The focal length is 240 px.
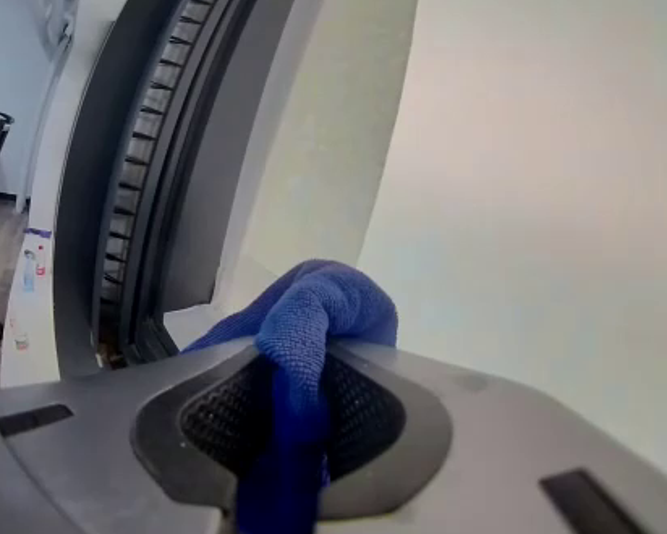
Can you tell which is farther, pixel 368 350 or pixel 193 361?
pixel 368 350

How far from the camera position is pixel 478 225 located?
0.097 m

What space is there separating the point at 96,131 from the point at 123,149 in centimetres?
2.8

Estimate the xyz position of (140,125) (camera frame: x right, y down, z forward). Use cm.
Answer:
(-10.0, -7.1, 8.9)

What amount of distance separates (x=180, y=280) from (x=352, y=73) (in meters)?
0.166

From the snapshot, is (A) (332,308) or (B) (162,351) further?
(B) (162,351)

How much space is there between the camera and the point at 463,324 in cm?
10.3

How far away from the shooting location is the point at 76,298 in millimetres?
114

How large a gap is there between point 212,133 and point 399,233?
11.4cm

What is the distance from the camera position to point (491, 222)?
9.5cm

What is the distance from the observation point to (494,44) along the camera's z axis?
0.080m

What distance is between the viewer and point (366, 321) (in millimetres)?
108

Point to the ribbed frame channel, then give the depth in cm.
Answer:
(122,169), 9.2 cm

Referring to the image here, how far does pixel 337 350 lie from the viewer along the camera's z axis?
9.4 cm

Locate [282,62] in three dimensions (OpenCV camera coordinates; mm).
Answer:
(-30, -136, 125)

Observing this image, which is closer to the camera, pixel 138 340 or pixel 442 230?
pixel 442 230

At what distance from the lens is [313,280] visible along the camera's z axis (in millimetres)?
101

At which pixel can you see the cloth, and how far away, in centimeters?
(301, 316), 9.1 centimeters

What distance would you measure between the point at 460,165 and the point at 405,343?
0.084 metres
